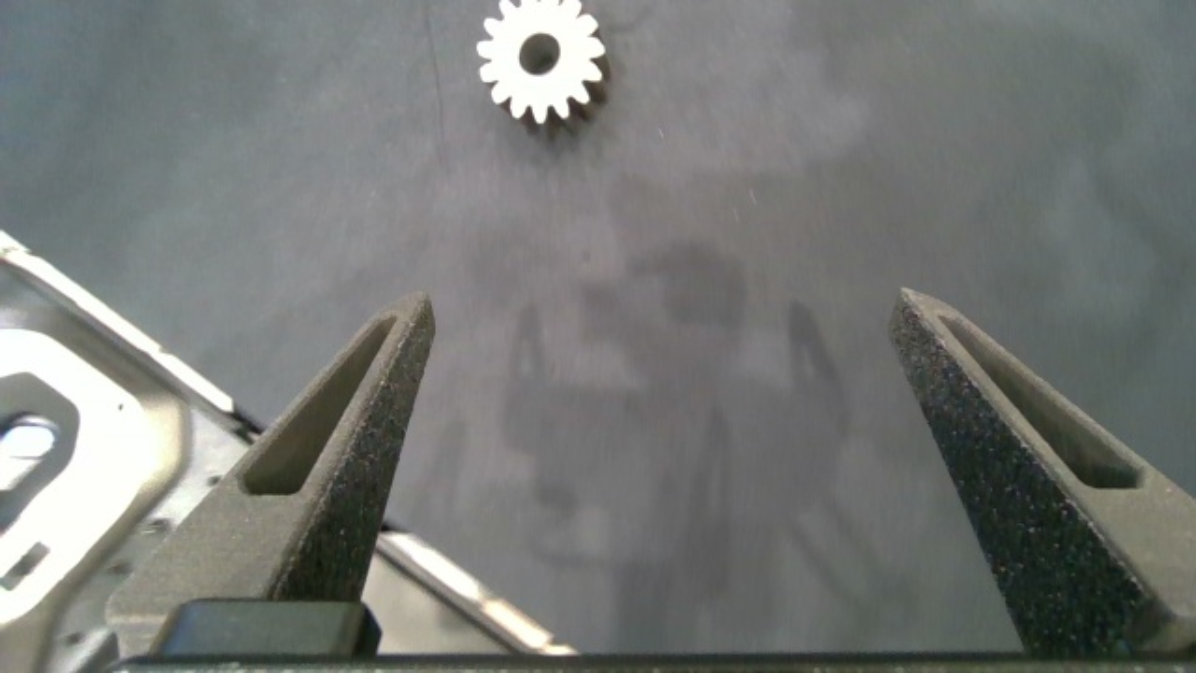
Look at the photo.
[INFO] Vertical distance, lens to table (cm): 22.9
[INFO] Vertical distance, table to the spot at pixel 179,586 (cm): 17.3
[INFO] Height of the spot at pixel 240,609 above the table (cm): 17.6
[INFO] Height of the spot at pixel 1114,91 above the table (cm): 0.0
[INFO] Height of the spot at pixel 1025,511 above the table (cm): 14.3
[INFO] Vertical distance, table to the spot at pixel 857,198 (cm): 0.0
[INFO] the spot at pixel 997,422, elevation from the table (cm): 13.6
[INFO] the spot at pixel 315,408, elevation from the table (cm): 14.4
